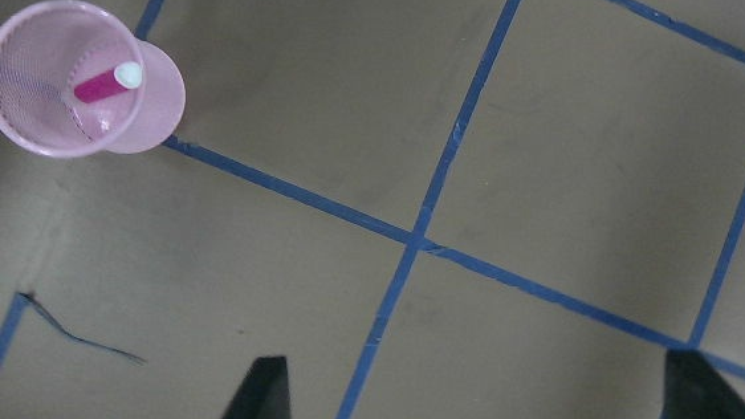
(1) Is the pink pen to your left, gripper-wise? Return JSON.
Solution: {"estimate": true}
(2) up/down in my cam frame to face the pink pen
Return JSON.
Solution: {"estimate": "up"}
(3) How far must the jaws travel forward to reach the level of the pink pen in inches? Return JSON.
Solution: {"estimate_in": 7.7}
